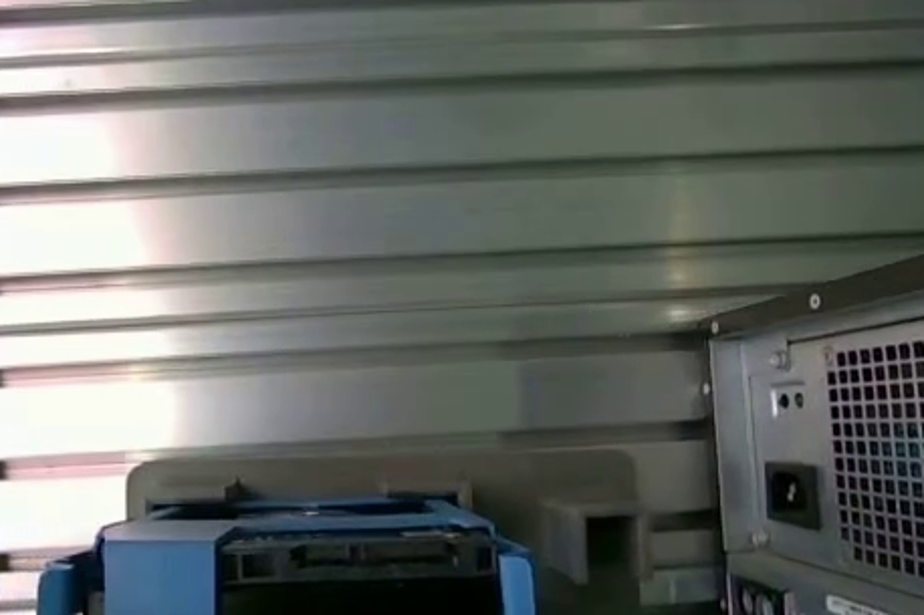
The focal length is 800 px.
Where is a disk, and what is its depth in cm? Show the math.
Position in the image: (293, 577)
Edge pixels: (45, 568), (533, 568)
Apparent size = 533 - 45 = 488 px
Physical size ≈ 11.3 cm
Depth = focal length * physical size / apparent size = 800 * 11.3 / 488 = 18.5 cm
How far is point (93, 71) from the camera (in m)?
0.350
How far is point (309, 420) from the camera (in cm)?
34.7
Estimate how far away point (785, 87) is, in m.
0.358
